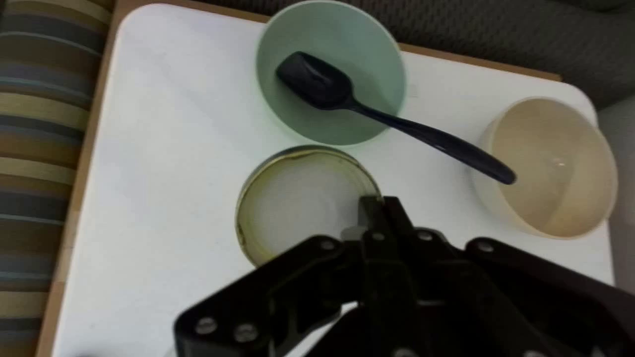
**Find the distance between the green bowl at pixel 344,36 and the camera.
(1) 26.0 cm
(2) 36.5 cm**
2

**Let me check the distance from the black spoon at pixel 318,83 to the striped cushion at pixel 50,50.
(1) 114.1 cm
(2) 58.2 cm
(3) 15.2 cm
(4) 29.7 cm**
4

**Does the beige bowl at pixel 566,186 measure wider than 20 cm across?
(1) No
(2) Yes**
1

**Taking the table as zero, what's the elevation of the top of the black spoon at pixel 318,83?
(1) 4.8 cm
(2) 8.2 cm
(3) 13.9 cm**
3

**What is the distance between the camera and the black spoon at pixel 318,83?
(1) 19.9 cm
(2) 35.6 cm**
2

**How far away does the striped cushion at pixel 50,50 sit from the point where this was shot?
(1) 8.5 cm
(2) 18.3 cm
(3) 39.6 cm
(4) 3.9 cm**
3

